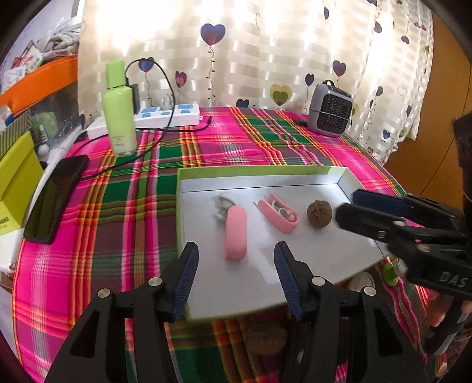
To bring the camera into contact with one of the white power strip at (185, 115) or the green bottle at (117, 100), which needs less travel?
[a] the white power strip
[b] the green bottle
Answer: [b]
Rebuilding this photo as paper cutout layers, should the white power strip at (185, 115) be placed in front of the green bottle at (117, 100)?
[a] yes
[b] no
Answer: [b]
